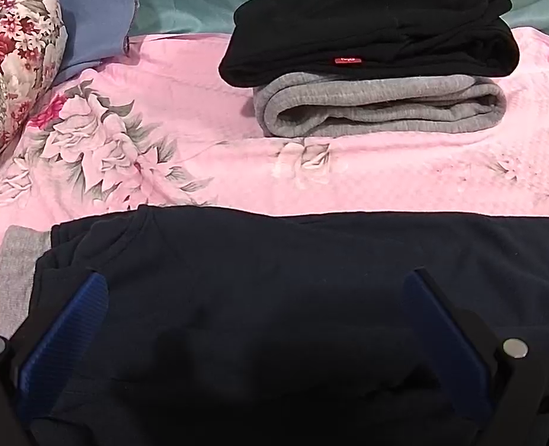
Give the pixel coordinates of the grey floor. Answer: No grey floor in view
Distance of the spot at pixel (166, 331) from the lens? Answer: 19.0 cm
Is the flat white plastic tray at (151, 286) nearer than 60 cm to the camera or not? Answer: Not visible
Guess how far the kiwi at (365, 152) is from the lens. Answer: Kiwi not visible
